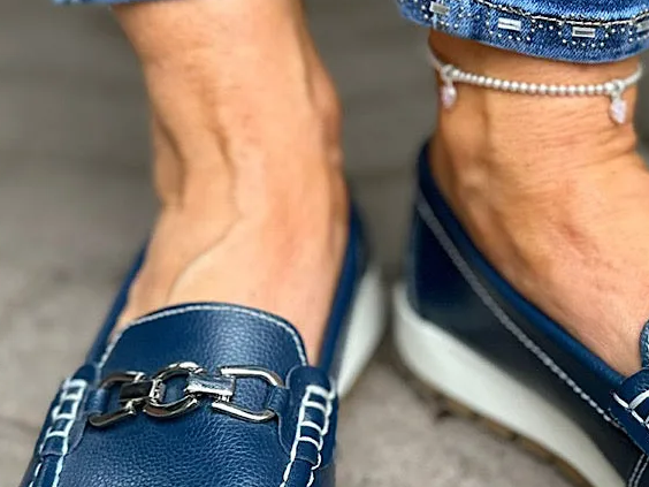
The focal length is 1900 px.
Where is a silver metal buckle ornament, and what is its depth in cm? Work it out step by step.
Pixel: (181, 393)
Edges: (90, 416), (282, 382)
Apparent span = √((282 - 90)² + (416 - 382)²) = 195 px
True span ≈ 5.9 cm
Distance = focal length × true span / apparent span = 1900 × 5.9 / 195 = 57.5 cm
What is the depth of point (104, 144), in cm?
92.5
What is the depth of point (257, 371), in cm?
58.2
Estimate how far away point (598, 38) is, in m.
0.573
